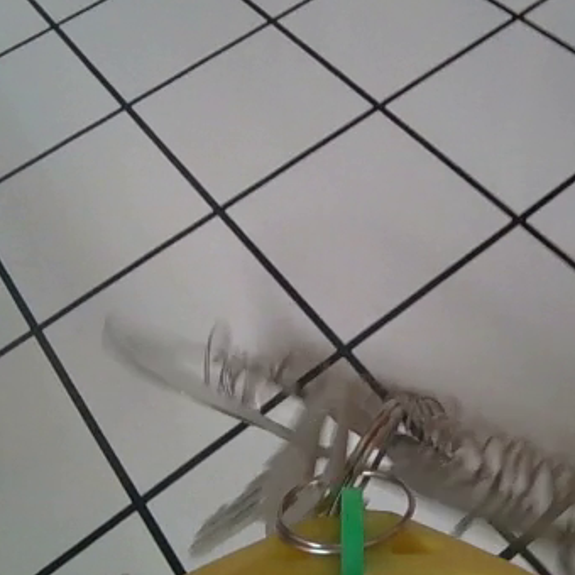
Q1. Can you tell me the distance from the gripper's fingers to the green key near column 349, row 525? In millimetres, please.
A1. Looks like 15 mm.

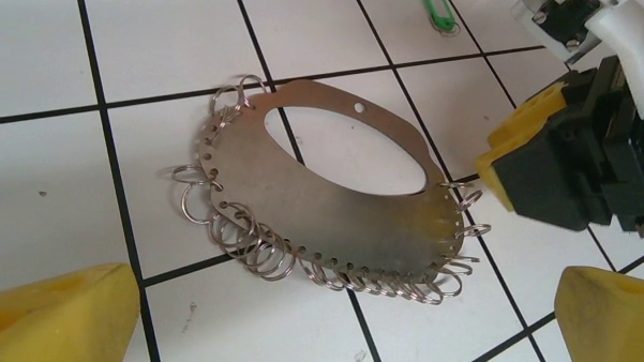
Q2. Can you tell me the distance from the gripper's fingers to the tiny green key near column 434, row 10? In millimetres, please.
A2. Looks like 326 mm.

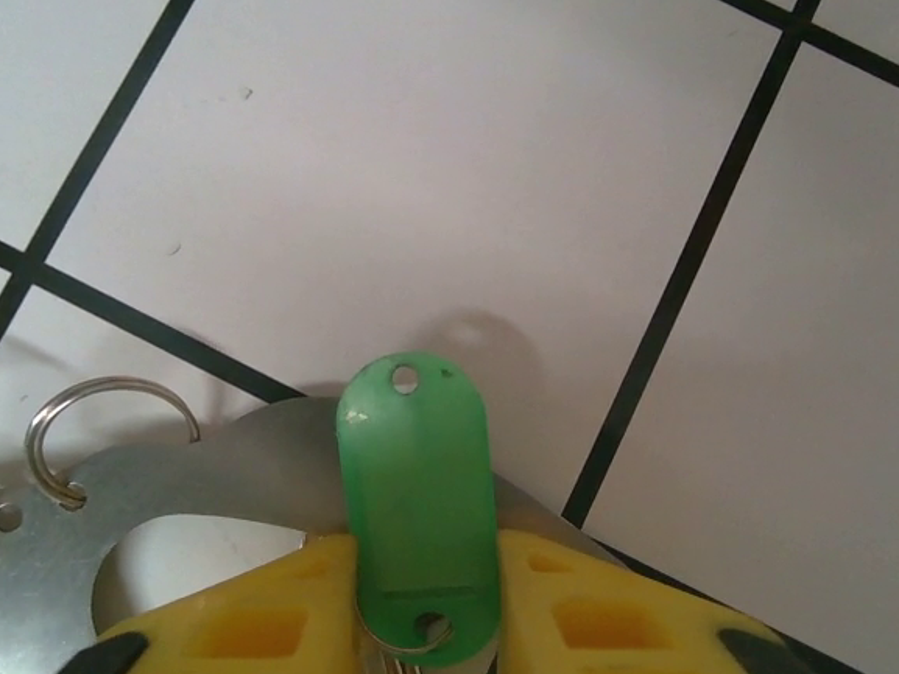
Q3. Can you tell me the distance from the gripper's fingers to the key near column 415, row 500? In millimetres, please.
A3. Looks like 14 mm.

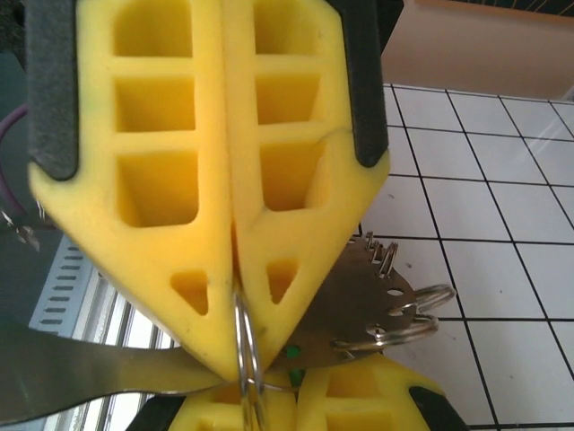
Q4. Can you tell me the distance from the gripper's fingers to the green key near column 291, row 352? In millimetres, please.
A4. Looks like 18 mm.

